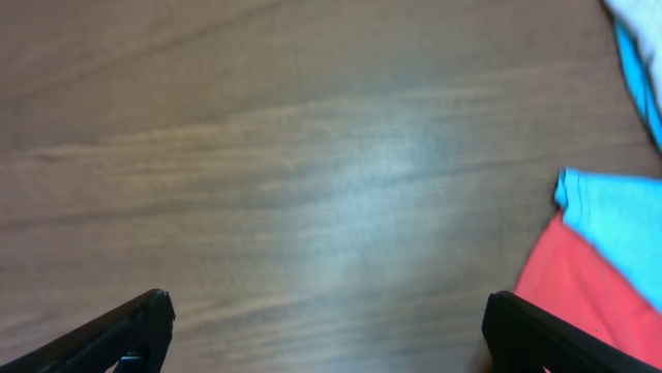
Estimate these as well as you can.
- In order to align with the blue cloth at (635, 72), should the arm translate left or right?
= right
- With respect to the gripper, is the light blue garment at (610, 203) located on the left or on the right?
= right
- Which way, up or down in the wrist camera picture, should the jaws move so they point straight at the blue cloth at (635, 72)?
= up
- how far in front of the tool tip is the light blue garment at (610, 203), along the approach
In inches, please. A rough figure will do.
= 5
- Along the tool's pointing axis, how far past the tip is the blue cloth at (635, 72)? In inches, please. A rough figure will do.
= 7
